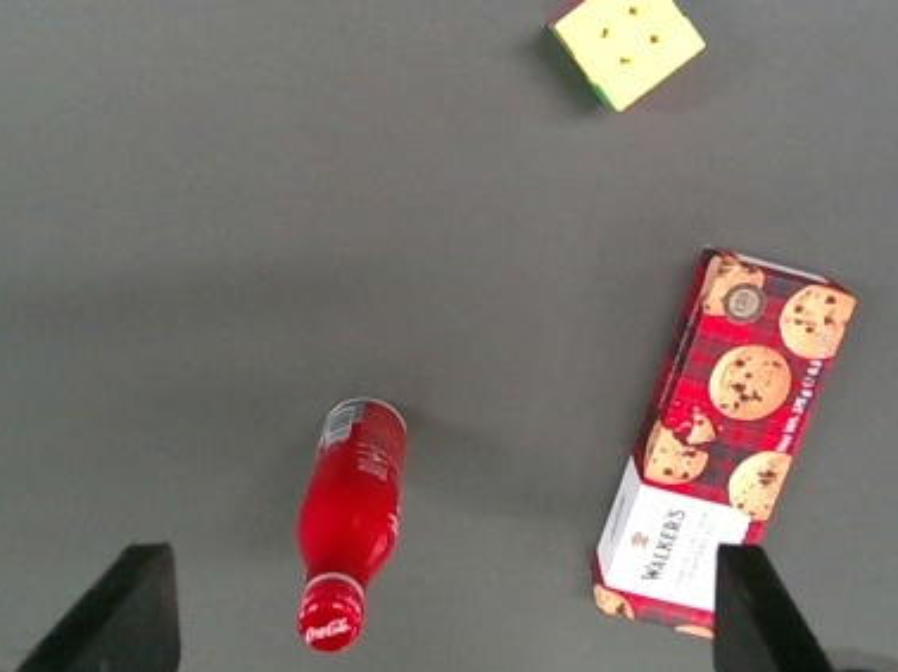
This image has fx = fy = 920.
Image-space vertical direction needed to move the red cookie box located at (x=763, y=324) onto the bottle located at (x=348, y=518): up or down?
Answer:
Down
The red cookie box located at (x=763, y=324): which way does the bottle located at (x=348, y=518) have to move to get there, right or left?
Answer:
Right
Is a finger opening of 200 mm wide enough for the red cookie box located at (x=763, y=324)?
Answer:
Yes
